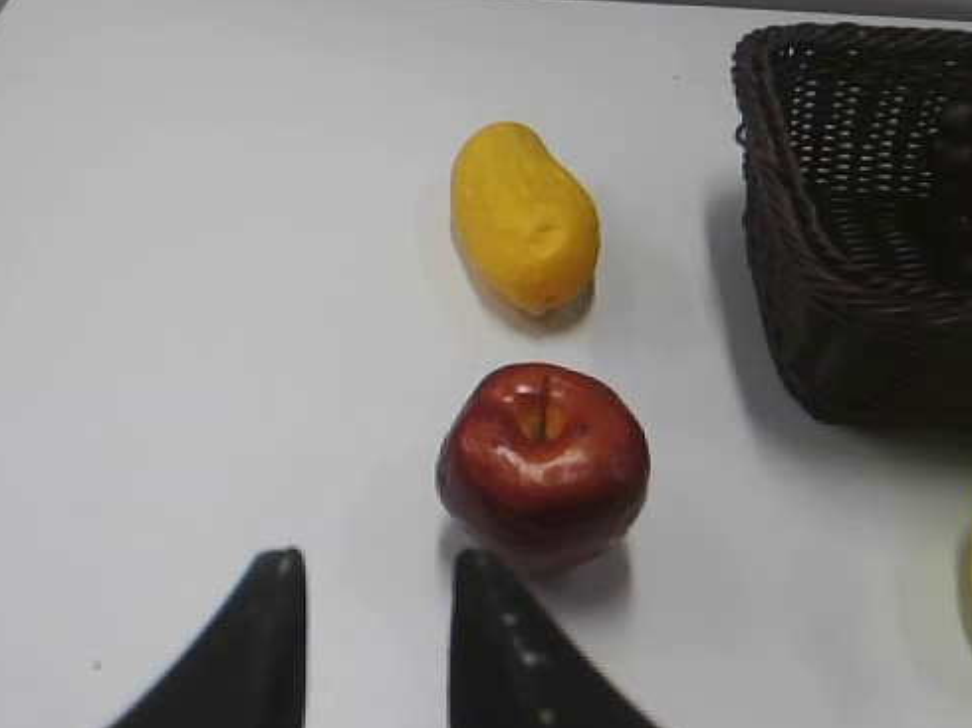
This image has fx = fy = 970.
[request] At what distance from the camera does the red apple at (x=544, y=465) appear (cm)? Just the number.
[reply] 31.9
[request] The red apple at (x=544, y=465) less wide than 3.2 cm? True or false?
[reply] False
